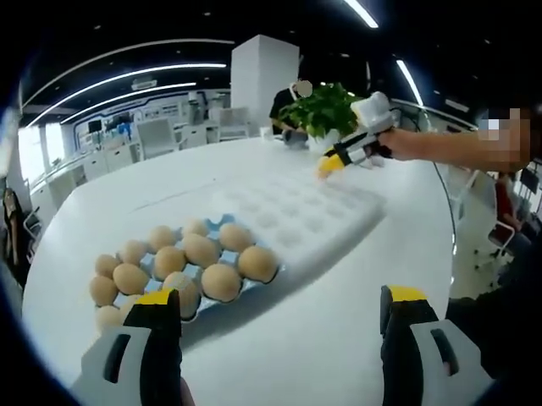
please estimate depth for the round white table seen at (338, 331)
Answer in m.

0.147 m

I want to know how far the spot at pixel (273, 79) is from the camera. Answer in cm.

267.8 cm

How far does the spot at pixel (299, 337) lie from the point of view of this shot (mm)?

144 mm

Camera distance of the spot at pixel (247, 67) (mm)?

2605 mm

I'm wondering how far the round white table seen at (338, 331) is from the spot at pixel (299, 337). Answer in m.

0.042 m

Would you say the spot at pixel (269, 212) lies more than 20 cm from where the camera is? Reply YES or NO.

YES

